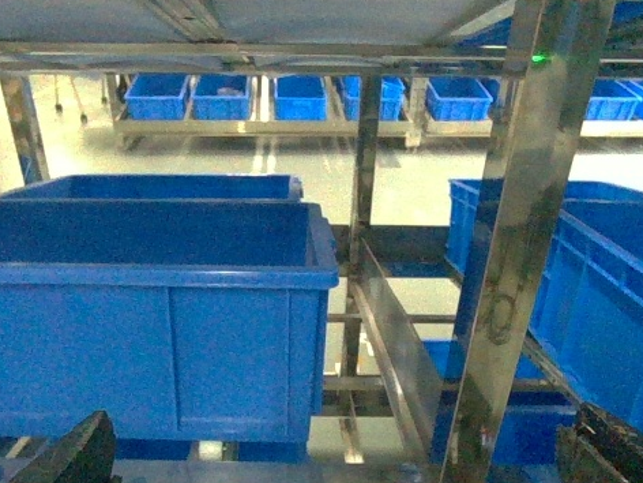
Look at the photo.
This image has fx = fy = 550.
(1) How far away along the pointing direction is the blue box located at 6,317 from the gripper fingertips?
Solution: Something like 0.317 m.
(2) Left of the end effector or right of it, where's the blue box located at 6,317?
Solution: Left, as far as I can tell.
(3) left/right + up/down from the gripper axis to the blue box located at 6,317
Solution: The gripper should go 0.252 m to the left and 0.183 m down.
